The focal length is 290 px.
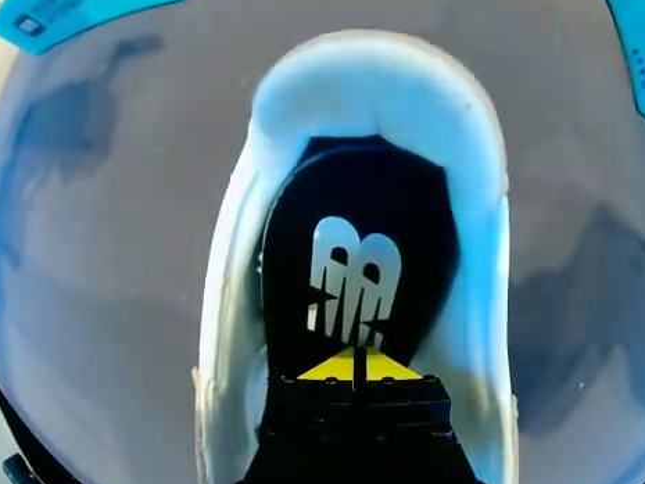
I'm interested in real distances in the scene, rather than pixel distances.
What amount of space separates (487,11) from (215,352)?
0.26m

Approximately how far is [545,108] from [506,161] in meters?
0.06

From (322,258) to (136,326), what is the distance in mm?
169

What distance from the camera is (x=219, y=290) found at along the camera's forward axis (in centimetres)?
7.7

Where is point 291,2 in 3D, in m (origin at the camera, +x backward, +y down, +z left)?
(-0.155, -0.168, 0.028)

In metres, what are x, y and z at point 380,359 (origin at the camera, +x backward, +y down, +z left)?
(-0.093, 0.040, -0.019)

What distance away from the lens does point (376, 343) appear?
0.10 m

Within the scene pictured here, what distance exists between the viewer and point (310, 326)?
10.1 cm

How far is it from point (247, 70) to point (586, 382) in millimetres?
333

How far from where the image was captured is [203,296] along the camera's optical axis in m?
0.17

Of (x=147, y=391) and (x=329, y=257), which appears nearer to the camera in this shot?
(x=329, y=257)

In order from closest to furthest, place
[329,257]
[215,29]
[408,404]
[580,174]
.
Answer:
[408,404], [329,257], [580,174], [215,29]

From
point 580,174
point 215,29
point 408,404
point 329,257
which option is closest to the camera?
point 408,404

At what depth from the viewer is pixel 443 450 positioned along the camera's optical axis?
53 mm

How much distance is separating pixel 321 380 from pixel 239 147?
13.4cm

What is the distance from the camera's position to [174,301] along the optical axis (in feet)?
0.55

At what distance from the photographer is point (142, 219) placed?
170 millimetres

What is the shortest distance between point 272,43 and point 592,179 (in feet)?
0.78

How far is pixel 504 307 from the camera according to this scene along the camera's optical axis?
0.07 meters

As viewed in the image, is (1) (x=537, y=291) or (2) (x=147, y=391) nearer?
(1) (x=537, y=291)

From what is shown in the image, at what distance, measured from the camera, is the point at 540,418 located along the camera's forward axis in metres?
0.14

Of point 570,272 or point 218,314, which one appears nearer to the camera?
point 218,314

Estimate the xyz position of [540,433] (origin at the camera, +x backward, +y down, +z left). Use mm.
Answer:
(-141, 151, -161)
